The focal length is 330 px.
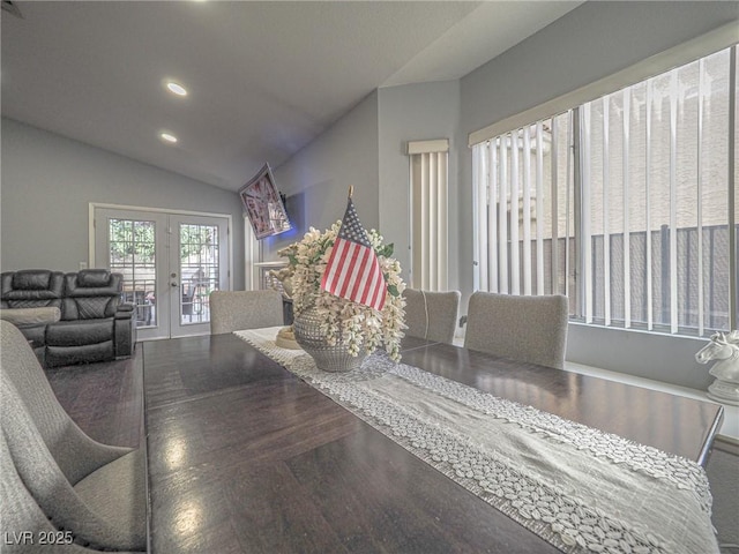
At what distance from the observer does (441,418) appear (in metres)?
0.75

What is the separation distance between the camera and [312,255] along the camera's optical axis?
1.08 metres

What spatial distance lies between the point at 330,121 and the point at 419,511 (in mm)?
3396

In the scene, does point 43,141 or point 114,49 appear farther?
point 43,141

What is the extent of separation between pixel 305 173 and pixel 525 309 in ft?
10.4

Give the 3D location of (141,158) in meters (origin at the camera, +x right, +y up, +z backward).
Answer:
(-3.51, 1.82, -5.01)

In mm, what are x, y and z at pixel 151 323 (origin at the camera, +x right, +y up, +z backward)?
(-3432, -737, -5141)

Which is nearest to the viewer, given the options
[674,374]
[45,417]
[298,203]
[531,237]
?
[45,417]

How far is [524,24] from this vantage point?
6.56 feet

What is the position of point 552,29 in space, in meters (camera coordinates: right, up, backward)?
(1.12, 1.52, -2.00)

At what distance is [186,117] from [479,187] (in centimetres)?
314

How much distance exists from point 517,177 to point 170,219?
5253mm

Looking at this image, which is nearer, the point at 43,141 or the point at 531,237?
the point at 531,237

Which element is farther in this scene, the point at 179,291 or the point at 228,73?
the point at 179,291

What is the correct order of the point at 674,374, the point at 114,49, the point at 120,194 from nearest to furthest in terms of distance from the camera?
1. the point at 674,374
2. the point at 114,49
3. the point at 120,194

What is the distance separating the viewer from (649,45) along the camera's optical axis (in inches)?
62.9

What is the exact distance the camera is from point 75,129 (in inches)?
171

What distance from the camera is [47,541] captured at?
515mm

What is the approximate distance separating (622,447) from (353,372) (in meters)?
0.70

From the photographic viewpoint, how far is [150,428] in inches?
27.7

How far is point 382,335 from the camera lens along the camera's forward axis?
104 centimetres

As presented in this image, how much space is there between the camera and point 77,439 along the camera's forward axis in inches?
34.9

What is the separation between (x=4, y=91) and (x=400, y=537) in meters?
5.65
